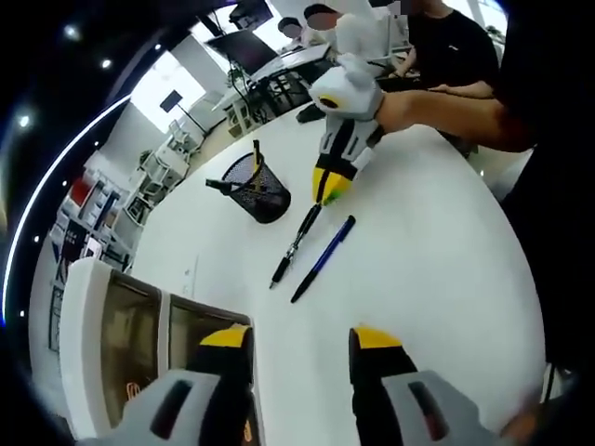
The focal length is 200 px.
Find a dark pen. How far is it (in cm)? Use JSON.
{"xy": [348, 225], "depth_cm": 26.4}
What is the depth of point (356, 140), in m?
0.22
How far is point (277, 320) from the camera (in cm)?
25.2
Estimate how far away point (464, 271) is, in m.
0.17
